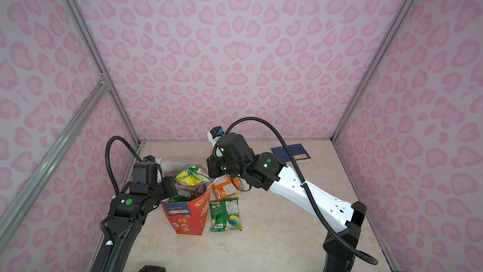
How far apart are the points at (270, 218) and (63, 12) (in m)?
1.105
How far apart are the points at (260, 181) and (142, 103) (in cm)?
84.3
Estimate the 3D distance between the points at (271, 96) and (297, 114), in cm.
19.7
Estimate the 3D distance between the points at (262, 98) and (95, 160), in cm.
83.0
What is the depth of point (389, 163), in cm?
88.1
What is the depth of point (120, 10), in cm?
76.7
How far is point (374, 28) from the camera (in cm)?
82.4
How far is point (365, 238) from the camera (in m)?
0.867
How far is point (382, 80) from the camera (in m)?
0.904
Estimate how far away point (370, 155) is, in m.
0.991
